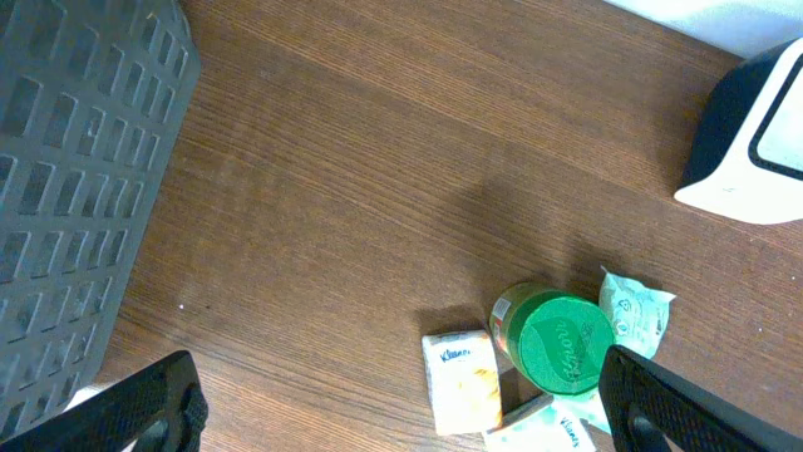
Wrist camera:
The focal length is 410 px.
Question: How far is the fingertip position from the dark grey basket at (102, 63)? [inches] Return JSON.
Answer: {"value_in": 9.5}

